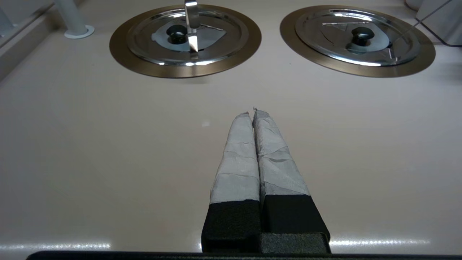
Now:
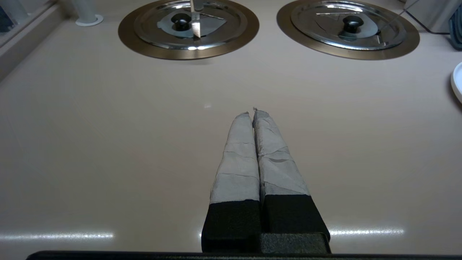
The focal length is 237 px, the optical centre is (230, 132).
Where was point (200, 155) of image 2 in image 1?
[195, 195]
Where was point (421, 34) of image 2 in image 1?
[436, 46]
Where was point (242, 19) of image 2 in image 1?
[243, 30]
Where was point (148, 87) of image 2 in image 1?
[139, 111]
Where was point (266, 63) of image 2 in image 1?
[269, 82]
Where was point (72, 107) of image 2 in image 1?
[55, 134]
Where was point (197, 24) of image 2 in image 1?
[194, 37]
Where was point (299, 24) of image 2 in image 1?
[304, 36]
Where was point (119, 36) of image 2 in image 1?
[110, 50]
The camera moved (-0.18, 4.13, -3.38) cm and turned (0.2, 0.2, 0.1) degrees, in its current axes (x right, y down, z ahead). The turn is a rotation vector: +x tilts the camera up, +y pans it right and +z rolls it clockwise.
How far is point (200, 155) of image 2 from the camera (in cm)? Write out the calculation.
Same point in image 1: (195, 195)
Lens distortion: small
Corrected for the turn = (195, 195) rotated by (-0.2, -0.2, -0.1) degrees = (194, 196)
Disparity in y = 196 - 155 = 41 px
Pixels from centre = 196 - 132 = 64 px
Depth = (focal length * move down - pixels from centre * move ahead) / disparity = (237 * 4.13 - 64 * (-3.38)) / 41 = (978.81 - (-216.32)) / 41 = 1195.13 / 41 = 29.1 cm
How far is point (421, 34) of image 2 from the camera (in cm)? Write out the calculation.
Same point in image 1: (436, 46)
Lens distortion: small
Corrected for the turn = (436, 46) rotated by (-0.2, -0.2, -0.1) degrees = (434, 47)
Disparity in x = 434 - 421 = 13 px
Pixels from centre = 434 - 230 = 204 px
Depth = (focal length * move right - pixels from centre * move ahead) / disparity = (237 * (-0.18) - 204 * (-3.38)) / 13 = (-42.66 - (-689.52)) / 13 = 646.86 / 13 = 49.8 cm
